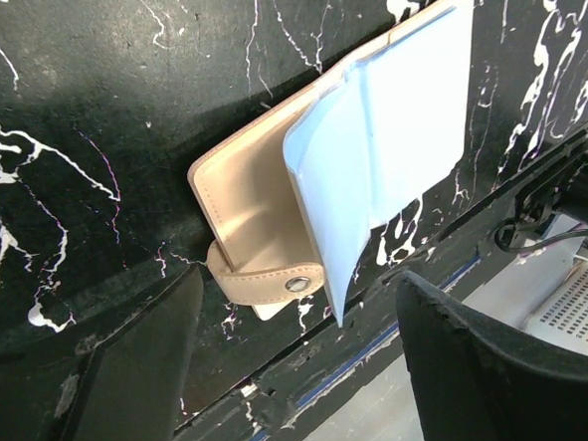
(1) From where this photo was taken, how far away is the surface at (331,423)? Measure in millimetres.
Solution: Roughly 370 mm.
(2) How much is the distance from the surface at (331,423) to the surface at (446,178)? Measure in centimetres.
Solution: approx 23.2 cm
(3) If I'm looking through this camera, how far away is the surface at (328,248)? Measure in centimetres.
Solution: Somewhere near 17.8 cm.
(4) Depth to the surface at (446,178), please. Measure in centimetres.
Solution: Approximately 27.8 cm.
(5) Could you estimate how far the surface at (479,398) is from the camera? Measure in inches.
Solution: Looks like 3.0 in.
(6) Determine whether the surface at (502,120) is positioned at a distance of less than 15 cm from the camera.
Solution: no
